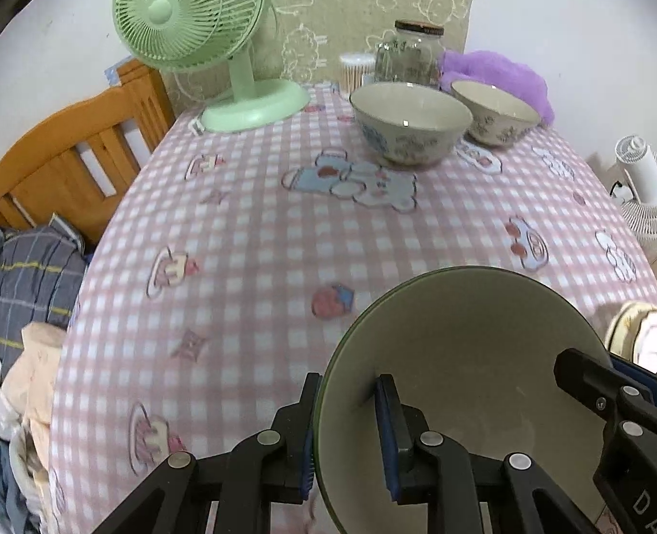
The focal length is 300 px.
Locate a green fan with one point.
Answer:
(190,22)

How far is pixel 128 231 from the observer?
0.888 feet

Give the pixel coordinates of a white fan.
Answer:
(655, 195)

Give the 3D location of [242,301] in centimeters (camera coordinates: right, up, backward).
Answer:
(-6.4, -2.5, -21.3)

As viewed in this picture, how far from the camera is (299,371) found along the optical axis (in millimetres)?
181

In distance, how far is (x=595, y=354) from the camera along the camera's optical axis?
82mm

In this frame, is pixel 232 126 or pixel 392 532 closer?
pixel 392 532

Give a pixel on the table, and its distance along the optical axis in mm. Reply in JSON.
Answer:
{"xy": [272, 238], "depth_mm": 248}

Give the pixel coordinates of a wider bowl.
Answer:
(409, 121)

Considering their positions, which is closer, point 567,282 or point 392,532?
point 392,532

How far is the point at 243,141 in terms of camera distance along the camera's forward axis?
1.149 ft

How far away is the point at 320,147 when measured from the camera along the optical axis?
12.90 inches

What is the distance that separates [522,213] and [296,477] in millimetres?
315

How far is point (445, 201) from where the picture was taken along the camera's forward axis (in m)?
0.268

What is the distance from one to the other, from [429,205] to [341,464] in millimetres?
240

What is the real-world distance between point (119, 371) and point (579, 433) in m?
0.299

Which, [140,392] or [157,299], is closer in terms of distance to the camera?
[140,392]

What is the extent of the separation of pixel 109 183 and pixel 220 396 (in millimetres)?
714

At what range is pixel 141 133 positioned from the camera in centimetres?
47.7

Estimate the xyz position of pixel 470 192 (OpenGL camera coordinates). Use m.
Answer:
(0.146, 0.082, -0.277)

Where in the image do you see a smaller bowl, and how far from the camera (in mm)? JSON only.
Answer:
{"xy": [493, 112], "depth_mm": 264}

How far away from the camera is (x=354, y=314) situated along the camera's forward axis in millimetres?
203
